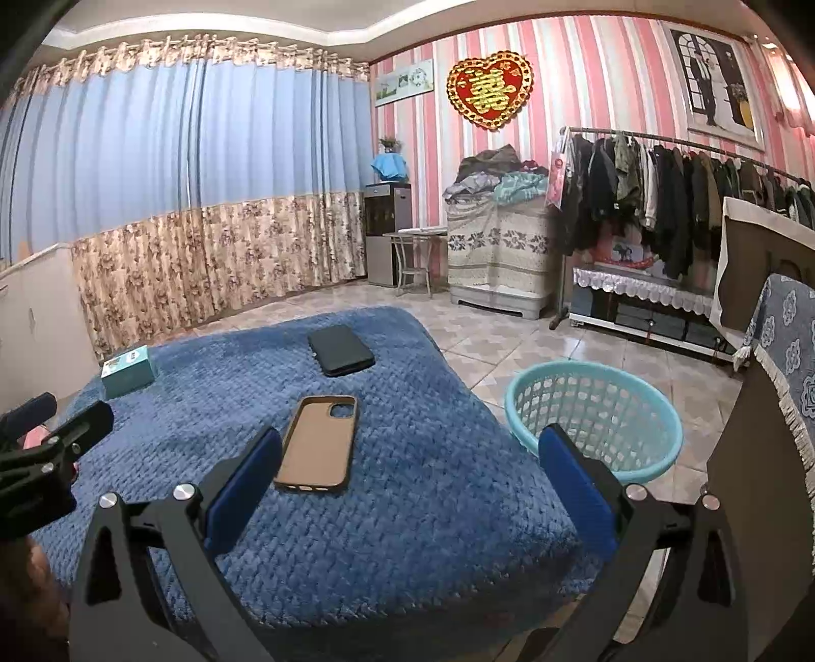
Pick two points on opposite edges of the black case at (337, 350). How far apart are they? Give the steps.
Real size: about 8.5 cm
Edges: (314, 358), (362, 342)
Apparent size = sqrt((362 - 314)^2 + (358 - 342)^2) = 51 px
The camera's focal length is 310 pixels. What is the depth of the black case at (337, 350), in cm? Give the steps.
Distance = focal length * real size / apparent size = 310 * 8.5 / 51 = 51.7 cm
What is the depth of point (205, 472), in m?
0.261
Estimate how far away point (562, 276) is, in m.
2.057
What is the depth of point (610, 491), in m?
0.063
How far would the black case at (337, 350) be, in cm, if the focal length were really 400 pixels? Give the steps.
Distance = focal length * real size / apparent size = 400 * 8.5 / 51 = 66.7 cm
